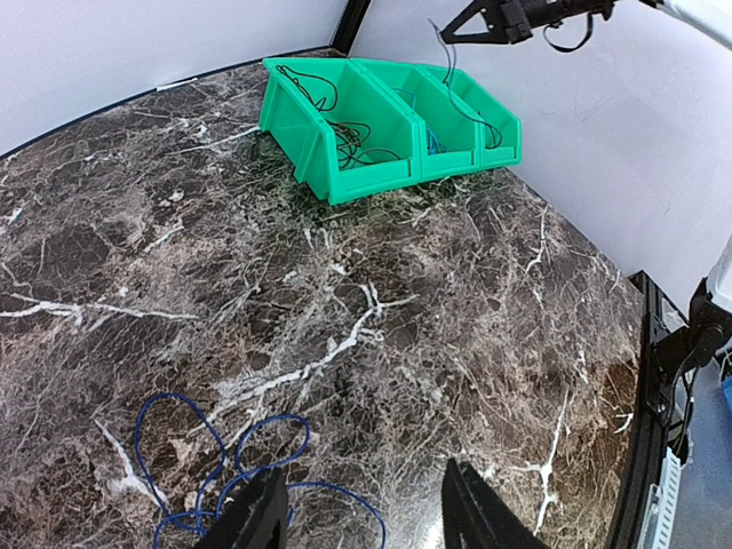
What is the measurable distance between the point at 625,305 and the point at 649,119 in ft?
0.977

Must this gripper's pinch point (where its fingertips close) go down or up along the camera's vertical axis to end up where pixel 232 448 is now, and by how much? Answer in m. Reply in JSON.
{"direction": "down", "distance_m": 0.058}

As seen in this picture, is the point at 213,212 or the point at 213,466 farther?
the point at 213,212

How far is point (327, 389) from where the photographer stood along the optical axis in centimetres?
27.9

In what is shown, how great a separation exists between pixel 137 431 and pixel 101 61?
0.397 metres

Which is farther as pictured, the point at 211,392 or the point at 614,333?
the point at 614,333

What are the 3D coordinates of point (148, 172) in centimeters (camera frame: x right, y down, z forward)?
(-20.0, -10.0, 33.1)

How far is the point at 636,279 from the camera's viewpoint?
1.954 feet

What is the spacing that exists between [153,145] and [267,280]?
0.648 feet

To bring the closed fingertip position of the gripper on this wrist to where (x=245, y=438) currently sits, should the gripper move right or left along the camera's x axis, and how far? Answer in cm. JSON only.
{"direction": "left", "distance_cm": 7.6}

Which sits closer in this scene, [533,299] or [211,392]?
[211,392]

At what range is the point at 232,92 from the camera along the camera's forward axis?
45.0 centimetres

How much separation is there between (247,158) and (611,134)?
1.815 feet

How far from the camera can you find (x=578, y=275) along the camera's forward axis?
19.26 inches

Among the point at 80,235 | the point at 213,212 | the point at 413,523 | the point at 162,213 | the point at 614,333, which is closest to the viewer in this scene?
the point at 413,523

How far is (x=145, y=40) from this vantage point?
0.368m

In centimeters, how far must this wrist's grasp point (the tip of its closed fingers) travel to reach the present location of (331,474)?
17.2

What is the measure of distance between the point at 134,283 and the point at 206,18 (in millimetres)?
376

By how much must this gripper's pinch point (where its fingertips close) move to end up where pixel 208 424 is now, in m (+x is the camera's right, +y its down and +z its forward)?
(-0.099, 0.043, 0.140)

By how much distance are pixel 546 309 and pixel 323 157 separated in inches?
11.82

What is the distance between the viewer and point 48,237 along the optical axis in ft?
0.840

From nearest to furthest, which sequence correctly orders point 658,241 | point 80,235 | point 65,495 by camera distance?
1. point 65,495
2. point 80,235
3. point 658,241

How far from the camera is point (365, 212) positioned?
40.2 cm

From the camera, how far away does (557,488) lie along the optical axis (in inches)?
11.38

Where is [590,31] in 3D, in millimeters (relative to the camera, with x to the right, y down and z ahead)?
(358, -374, 445)

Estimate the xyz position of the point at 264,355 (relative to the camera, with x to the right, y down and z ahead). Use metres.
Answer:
(-0.067, 0.057, 0.277)

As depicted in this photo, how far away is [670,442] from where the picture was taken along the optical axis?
0.374 m
